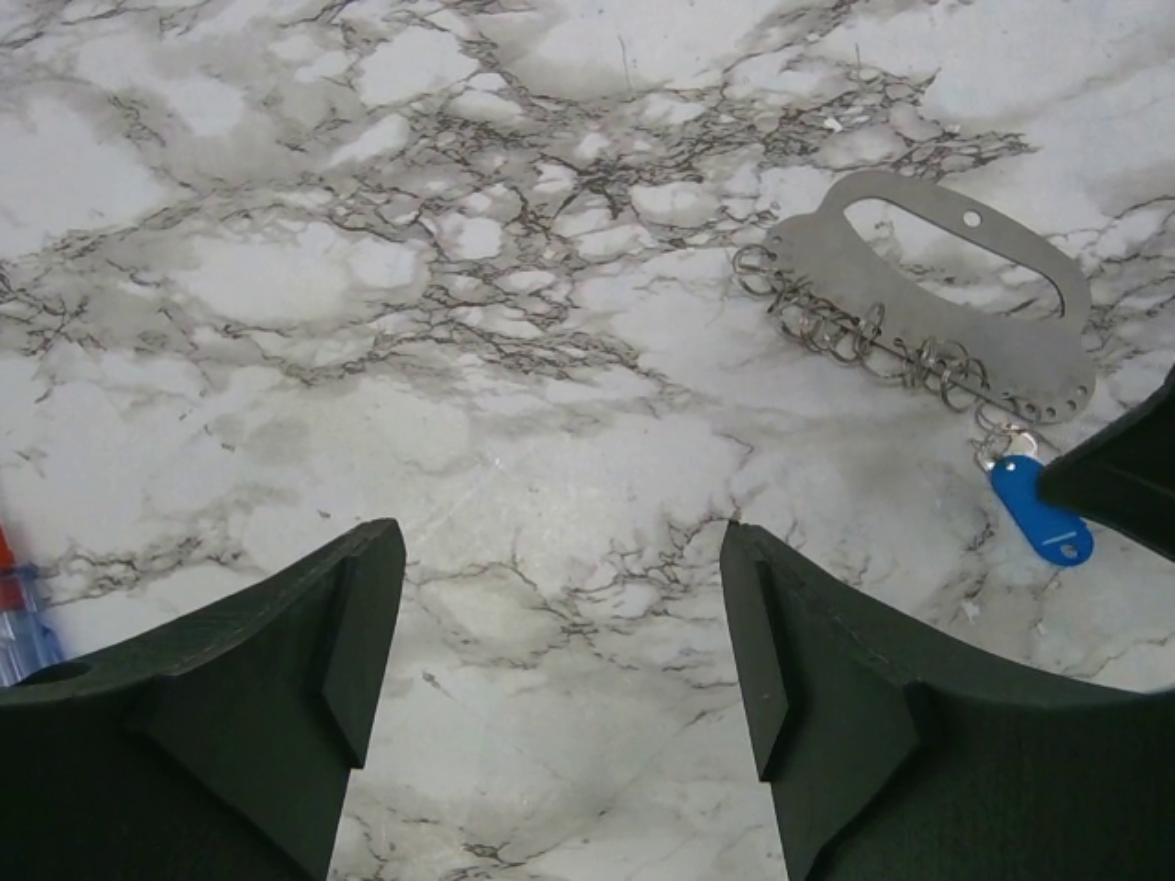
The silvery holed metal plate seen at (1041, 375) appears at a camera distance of 12.0 inches.
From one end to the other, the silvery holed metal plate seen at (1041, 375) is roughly 5.2 inches.
